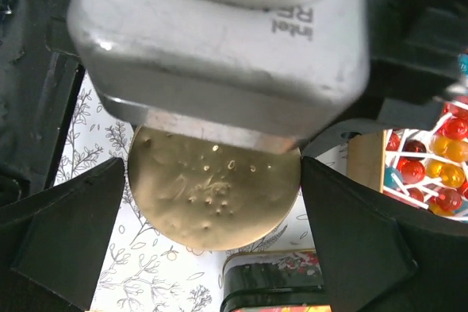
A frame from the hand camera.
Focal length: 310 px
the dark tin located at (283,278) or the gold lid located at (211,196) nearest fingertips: gold lid
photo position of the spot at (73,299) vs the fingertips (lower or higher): lower
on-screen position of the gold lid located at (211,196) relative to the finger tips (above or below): below
